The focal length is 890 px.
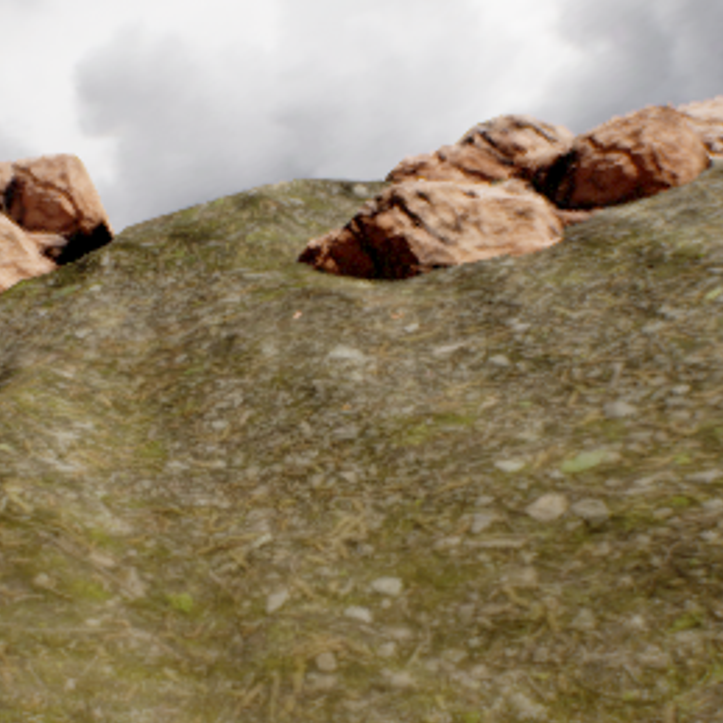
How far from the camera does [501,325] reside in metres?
44.5

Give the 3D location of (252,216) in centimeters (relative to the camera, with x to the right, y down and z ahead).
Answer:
(-945, -1191, 7515)

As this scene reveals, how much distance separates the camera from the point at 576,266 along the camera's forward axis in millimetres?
48411

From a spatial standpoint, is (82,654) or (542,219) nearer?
(82,654)

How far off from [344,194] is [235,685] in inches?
2431

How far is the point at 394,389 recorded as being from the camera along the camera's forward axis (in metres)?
40.0

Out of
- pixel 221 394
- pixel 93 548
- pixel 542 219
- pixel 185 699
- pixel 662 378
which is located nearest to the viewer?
pixel 185 699

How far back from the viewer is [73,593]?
27602 millimetres

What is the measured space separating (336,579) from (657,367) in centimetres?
1531

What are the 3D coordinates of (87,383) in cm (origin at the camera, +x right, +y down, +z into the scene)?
(-1510, 130, 4744)

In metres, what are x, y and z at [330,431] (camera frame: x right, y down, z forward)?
(-1.45, 3.03, 37.47)

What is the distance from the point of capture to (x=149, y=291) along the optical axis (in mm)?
64891

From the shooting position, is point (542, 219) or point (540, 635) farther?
point (542, 219)

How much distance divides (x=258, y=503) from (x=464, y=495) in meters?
8.00

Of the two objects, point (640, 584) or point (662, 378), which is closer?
point (640, 584)

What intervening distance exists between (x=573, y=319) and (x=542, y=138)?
4448cm

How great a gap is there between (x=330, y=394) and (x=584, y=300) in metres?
12.8

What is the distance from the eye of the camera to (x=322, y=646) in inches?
981

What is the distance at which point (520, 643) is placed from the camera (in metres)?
23.3

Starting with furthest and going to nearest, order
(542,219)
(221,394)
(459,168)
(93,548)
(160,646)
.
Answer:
(459,168) → (542,219) → (221,394) → (93,548) → (160,646)

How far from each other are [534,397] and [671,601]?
1403 cm

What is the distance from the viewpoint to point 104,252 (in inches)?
2815

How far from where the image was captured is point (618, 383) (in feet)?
116
